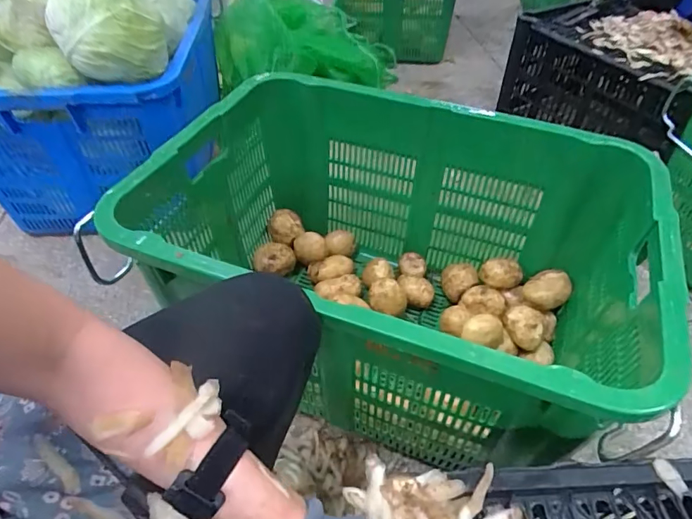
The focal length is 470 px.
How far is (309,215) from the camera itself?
106.2cm

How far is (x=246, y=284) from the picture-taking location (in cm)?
42.4

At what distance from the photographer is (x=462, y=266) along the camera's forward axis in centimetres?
93.7

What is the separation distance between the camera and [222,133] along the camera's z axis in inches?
30.11

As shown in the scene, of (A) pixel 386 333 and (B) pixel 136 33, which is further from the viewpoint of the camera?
(B) pixel 136 33

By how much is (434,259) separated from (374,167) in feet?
0.762

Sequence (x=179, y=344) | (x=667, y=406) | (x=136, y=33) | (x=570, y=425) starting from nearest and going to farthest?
1. (x=179, y=344)
2. (x=667, y=406)
3. (x=570, y=425)
4. (x=136, y=33)

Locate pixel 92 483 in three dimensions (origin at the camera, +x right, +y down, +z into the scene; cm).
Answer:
(-19.0, 16.8, 35.2)

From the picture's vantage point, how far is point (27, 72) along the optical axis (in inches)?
32.01

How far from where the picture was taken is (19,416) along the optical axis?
14.38 inches

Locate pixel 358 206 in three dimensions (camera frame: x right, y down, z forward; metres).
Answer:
(0.028, -0.113, 1.014)

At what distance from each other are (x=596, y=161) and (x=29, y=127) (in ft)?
3.269

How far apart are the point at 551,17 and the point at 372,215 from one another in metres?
0.916

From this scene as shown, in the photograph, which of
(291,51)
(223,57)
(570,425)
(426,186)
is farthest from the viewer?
(291,51)

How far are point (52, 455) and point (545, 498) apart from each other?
1.362ft

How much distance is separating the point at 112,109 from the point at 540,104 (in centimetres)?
139.3

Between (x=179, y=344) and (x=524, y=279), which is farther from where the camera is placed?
(x=524, y=279)

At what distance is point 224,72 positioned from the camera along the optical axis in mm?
1407

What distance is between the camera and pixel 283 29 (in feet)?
4.812

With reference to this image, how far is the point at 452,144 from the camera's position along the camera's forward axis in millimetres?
877

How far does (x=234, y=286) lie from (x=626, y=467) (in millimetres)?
397

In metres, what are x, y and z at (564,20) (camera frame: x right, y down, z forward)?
(0.660, -0.724, 1.432)

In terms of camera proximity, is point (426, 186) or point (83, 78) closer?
point (83, 78)
